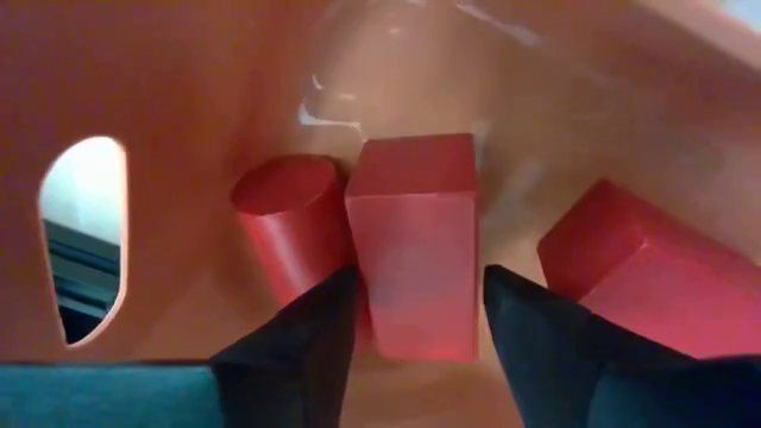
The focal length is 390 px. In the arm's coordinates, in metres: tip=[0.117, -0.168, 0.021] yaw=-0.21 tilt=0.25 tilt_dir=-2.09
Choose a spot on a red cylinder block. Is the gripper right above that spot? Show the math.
Red cylinder block: at (287, 197)
Spot straight below the gripper: (419, 285)
Offset right in the image ≈ -0.035 m
Offset up in the image ≈ 0.026 m
Image right, in the arm's axes = (cos(yaw), sin(yaw)) = (cos(-0.21), sin(-0.21)) = (0.978, -0.208)
Image up, in the arm's axes = (-sin(yaw), cos(yaw)) = (0.208, 0.978)
Move = offset right × image right + offset up × image up = -0.035 × (0.978, -0.208) + 0.026 × (0.208, 0.978) = (-0.029, 0.033) m
Goal = tip + move = (0.117, -0.168) + (-0.029, 0.033) = (0.088, -0.135) m
Length of the move = √((-0.029)² + 0.033²) = 0.044 m
Lined up (within 0.02 m)? 0.044 ≥ 0.02, so no
